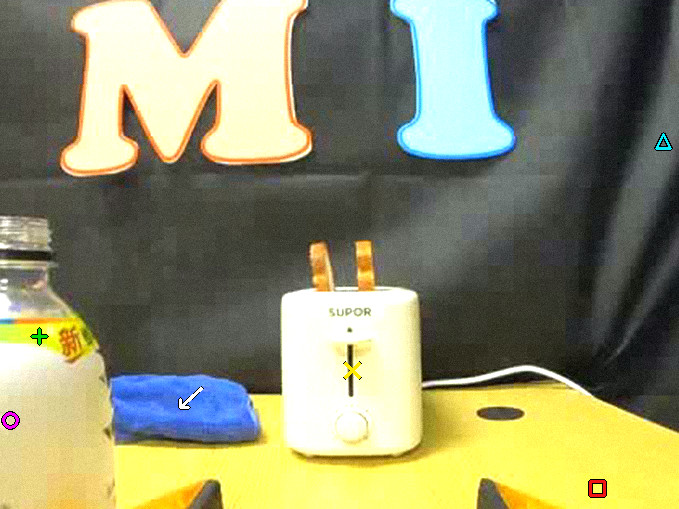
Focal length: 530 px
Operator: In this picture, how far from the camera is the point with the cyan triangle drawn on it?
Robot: 73.1 cm.
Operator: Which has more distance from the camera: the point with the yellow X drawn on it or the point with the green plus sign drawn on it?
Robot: The point with the yellow X drawn on it.
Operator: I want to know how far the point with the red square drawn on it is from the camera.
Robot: 35.0 cm.
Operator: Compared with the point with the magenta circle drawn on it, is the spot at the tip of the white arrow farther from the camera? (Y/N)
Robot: Y.
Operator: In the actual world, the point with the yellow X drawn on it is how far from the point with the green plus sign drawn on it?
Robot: 36.3 cm.
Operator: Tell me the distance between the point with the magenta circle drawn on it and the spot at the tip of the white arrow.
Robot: 43.5 cm.
